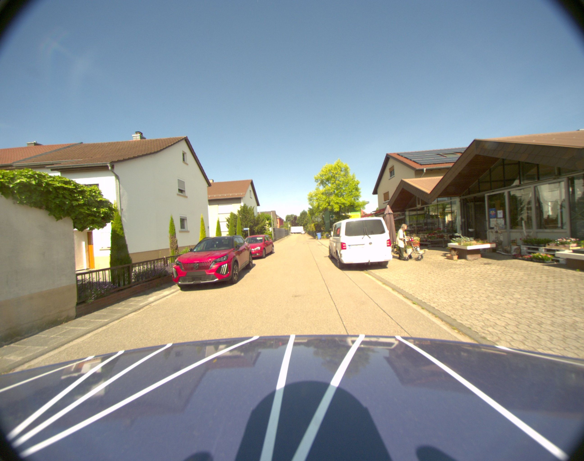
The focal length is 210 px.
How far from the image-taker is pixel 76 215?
402cm

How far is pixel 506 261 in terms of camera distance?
25.2ft

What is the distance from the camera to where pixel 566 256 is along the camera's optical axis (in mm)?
6000

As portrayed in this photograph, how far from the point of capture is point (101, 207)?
4.34 metres

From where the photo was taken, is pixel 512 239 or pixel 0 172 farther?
pixel 0 172

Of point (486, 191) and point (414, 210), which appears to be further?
point (414, 210)

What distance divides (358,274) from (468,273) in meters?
3.40

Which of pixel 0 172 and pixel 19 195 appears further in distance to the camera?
pixel 0 172

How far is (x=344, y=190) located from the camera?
98.3 ft

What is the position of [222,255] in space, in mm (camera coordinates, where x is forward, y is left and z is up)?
(6579, 2250, -713)

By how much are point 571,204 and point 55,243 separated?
13.6 meters

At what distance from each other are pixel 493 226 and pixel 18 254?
14522mm

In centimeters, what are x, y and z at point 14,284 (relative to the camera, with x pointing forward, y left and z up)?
(331, 450, -83)

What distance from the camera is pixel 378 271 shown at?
7950 millimetres

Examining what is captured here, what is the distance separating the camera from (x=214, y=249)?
7263 millimetres

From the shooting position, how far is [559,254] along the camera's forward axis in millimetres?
6250

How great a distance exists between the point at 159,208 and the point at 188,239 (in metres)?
3.71

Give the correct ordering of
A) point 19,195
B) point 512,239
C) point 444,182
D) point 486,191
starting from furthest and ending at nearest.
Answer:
1. point 486,191
2. point 444,182
3. point 512,239
4. point 19,195

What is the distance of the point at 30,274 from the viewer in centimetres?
353

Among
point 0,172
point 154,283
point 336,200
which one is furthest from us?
point 336,200

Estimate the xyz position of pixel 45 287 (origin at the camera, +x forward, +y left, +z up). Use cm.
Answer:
(371, 448, -100)

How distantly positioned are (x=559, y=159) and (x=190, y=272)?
1020 centimetres

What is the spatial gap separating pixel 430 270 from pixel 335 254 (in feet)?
11.1
